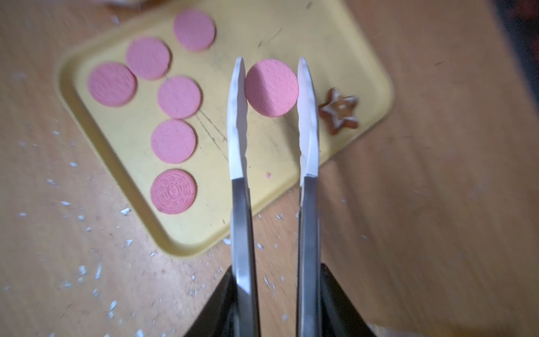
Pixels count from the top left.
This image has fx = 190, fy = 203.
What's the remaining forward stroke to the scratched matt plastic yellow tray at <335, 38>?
21.4 centimeters
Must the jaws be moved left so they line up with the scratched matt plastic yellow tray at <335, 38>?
Nope
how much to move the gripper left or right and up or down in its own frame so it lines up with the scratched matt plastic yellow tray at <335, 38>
Right: 7.6 centimeters, then up: 11.6 centimeters
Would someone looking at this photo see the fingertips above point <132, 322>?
Yep
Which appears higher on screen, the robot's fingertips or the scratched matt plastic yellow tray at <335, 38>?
The scratched matt plastic yellow tray at <335, 38>
